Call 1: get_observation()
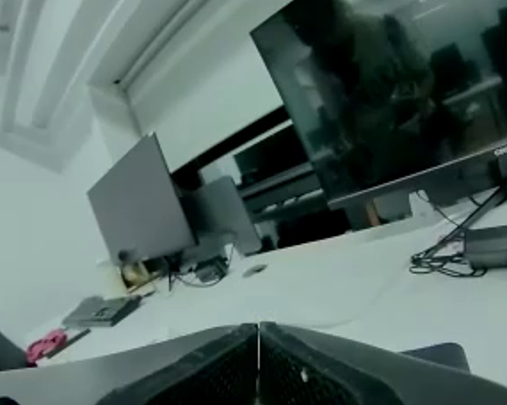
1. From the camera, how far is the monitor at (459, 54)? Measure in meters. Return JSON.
{"value_m": 0.284}
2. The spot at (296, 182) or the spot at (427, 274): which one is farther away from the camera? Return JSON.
{"value": "spot at (296, 182)"}
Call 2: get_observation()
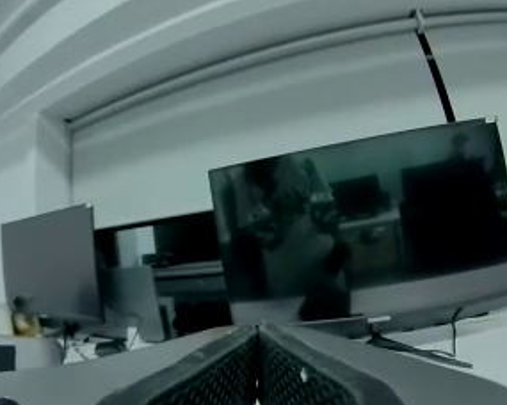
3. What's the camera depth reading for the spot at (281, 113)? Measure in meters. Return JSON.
{"value_m": 0.964}
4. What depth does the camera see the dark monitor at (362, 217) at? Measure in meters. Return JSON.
{"value_m": 0.480}
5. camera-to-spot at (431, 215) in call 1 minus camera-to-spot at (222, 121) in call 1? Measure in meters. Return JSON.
{"value_m": -0.572}
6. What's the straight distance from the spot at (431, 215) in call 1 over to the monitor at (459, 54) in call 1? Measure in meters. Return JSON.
{"value_m": 0.304}
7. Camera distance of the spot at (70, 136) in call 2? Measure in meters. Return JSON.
{"value_m": 1.267}
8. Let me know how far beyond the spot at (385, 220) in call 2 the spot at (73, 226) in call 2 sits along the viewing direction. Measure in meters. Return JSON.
{"value_m": 0.260}
